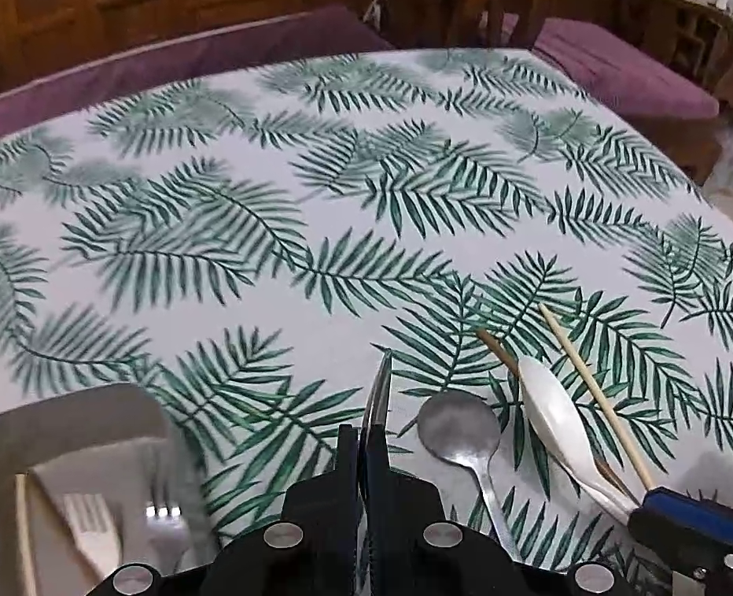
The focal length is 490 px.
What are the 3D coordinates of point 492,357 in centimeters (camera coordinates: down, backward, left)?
(3.6, -28.6, -7.7)

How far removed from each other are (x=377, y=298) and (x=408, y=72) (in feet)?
1.233

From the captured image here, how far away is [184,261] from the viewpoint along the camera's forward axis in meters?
0.329

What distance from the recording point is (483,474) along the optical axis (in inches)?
9.28

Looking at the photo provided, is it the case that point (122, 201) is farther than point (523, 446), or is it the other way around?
point (122, 201)

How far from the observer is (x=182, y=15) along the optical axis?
965 mm

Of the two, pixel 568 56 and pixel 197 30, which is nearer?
pixel 568 56

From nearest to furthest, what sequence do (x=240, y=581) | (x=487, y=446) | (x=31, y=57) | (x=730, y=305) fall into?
1. (x=240, y=581)
2. (x=487, y=446)
3. (x=730, y=305)
4. (x=31, y=57)

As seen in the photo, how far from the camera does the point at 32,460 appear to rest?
0.211 metres

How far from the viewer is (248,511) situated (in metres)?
0.218

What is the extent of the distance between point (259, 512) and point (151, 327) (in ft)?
0.469

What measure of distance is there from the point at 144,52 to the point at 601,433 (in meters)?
1.127

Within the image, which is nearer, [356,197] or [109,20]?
[356,197]

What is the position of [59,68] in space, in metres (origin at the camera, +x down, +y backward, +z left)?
(-0.574, -0.916, 0.749)

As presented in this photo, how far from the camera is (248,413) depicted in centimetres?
25.4

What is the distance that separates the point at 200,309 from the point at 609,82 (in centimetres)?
92.3

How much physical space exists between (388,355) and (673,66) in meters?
1.338

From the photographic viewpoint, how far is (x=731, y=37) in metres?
0.828

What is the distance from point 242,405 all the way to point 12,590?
170 millimetres

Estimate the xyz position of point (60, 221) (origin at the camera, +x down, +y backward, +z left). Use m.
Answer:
(-0.070, -0.360, 0.268)

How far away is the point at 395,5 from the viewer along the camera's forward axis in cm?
89.0

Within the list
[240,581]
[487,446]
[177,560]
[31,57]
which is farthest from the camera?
[31,57]

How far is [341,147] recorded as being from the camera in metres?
0.431
